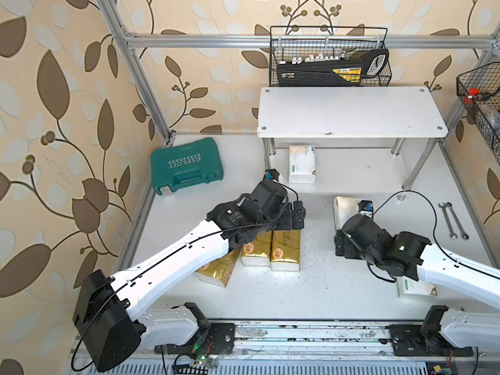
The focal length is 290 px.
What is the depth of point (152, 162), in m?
1.08
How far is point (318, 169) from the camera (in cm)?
105.0
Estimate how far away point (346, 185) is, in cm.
98.9
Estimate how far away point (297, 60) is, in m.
0.84
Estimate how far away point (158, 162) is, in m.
1.07
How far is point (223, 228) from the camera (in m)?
0.52
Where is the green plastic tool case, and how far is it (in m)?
(197, 162), 1.069 m
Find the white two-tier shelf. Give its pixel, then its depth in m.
(353, 111), 0.805 m
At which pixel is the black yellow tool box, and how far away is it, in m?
(344, 69), 0.824 m
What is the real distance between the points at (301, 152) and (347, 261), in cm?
38.2
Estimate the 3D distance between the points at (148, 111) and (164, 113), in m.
0.07
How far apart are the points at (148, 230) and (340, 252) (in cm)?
64.9
